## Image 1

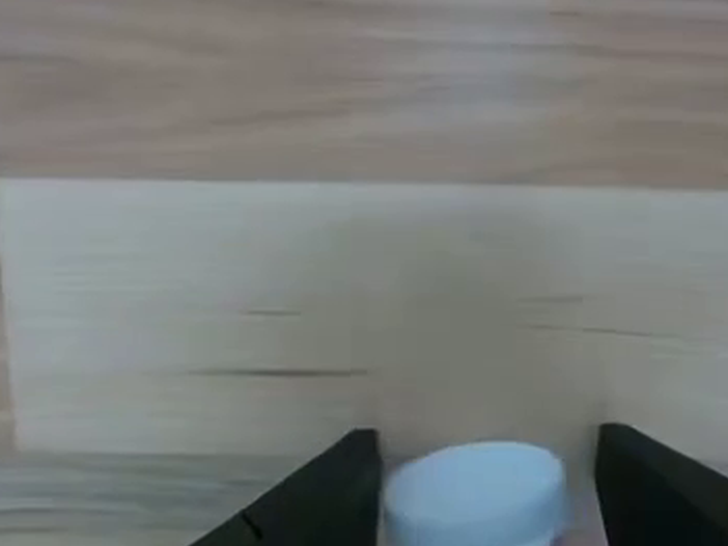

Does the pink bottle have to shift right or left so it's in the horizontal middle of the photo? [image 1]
left
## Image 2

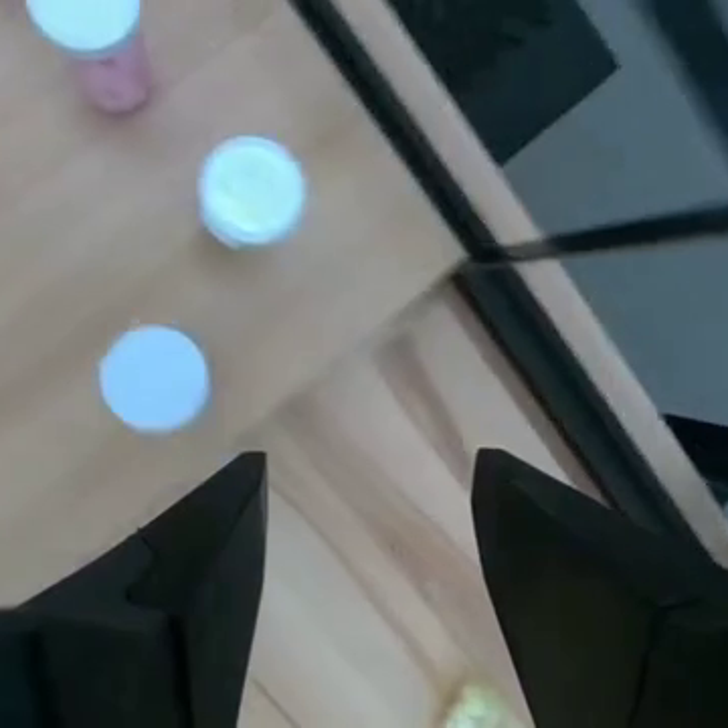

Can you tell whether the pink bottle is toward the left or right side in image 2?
left
